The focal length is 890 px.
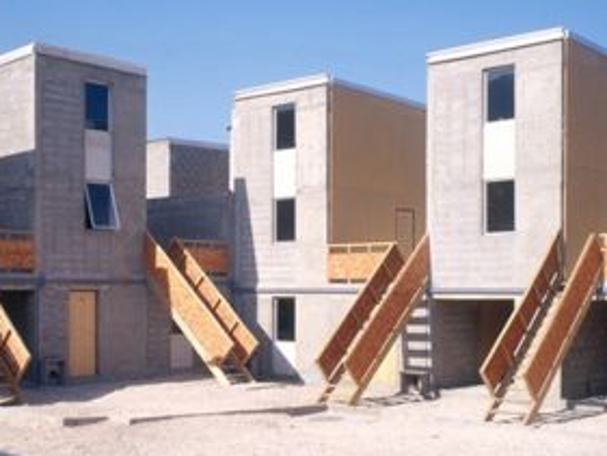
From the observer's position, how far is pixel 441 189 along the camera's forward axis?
25.5 m

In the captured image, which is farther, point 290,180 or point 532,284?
point 290,180

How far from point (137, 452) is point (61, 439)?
1.95 m

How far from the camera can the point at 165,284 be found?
26733mm

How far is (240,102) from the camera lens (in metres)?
29.8

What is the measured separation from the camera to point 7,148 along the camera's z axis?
25069mm

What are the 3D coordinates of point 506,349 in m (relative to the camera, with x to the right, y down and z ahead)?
(4.48, 2.75, 21.40)

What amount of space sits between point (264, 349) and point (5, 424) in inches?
474

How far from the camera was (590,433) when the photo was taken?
63.2 ft

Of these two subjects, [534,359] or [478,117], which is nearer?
[534,359]

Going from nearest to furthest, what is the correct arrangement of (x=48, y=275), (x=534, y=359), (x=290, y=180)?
1. (x=534, y=359)
2. (x=48, y=275)
3. (x=290, y=180)

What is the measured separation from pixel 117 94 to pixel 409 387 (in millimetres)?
12077

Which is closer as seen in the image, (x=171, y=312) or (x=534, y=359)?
(x=534, y=359)

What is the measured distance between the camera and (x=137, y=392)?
23.3 metres

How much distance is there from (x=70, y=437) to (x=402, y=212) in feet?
57.8

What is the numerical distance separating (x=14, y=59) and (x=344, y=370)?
1288 centimetres

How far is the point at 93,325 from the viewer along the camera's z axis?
25.9 metres

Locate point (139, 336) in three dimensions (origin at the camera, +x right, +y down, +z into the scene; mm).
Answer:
(-5097, 3355, 27072)

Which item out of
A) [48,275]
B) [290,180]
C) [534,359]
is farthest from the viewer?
[290,180]

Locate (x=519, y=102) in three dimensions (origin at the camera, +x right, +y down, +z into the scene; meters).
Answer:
(5.44, -3.25, 24.43)

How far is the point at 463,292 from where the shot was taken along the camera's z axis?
25.0 meters

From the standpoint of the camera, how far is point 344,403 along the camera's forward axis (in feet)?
74.0

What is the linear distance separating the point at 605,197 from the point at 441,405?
24.6 feet
